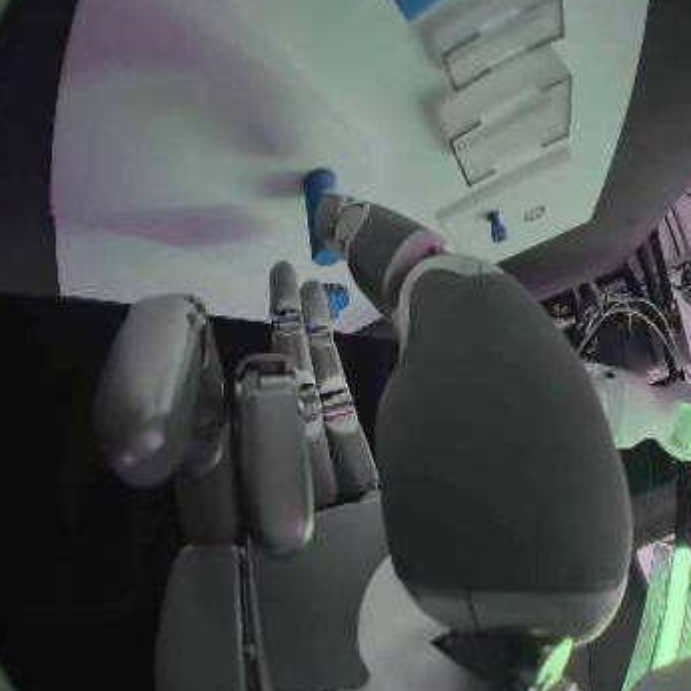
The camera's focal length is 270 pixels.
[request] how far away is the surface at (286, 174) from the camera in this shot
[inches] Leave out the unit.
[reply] 5.4
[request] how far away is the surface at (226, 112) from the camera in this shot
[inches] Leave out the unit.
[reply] 3.8
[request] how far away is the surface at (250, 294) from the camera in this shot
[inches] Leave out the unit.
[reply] 9.8
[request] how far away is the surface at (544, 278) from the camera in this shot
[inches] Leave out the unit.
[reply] 16.2
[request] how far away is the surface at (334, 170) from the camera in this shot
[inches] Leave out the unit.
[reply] 5.6
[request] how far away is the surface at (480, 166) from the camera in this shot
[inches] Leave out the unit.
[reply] 5.0
